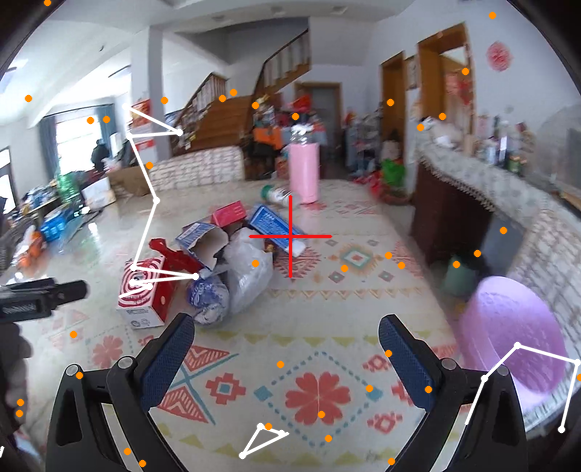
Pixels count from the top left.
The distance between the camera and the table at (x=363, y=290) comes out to 0.269 m.
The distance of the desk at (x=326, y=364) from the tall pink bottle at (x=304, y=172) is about 0.410 m.
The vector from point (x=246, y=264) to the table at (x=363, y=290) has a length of 0.152 m.
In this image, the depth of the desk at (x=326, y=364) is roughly 0.189 m.
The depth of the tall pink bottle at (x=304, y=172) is 0.485 m.
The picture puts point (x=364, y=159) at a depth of 3.524 m.
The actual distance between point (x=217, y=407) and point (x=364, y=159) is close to 4.055 m.
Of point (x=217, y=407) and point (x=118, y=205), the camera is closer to point (x=217, y=407).
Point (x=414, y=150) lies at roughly 1.401 m from the camera.
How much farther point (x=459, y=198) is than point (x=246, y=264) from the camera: 0.864 m.
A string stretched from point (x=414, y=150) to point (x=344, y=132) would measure 2.899 m.
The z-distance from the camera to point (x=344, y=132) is 3.845 m.
